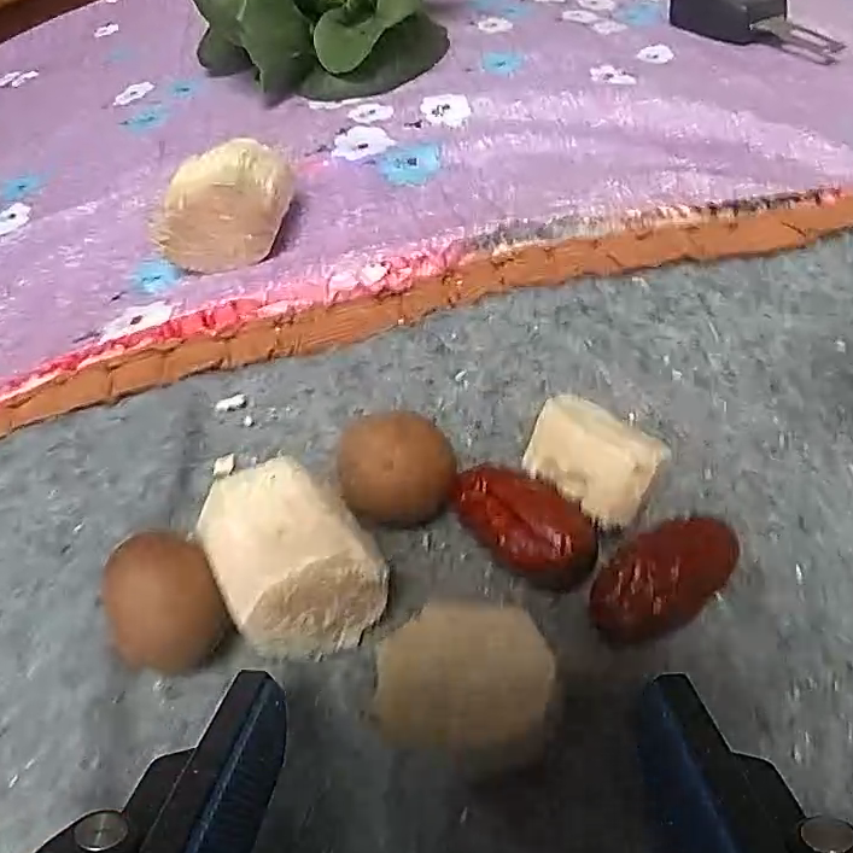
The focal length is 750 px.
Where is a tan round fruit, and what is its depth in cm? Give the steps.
Pixel: (463, 687)
Endpoints: (375, 681), (562, 698)
Span in pixels = √((562 − 375)² + (698 − 681)²) = 188 px
Physical span ≈ 2.9 cm
Distance from the camera = focal length × physical span / span in pixels = 750 × 2.9 / 188 = 11.6 cm
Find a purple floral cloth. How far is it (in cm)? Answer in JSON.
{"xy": [590, 89], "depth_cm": 26.2}
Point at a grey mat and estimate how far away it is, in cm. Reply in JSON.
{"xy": [831, 451], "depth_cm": 15.2}
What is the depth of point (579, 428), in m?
0.136
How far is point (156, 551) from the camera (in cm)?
12.6
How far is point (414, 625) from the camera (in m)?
0.119
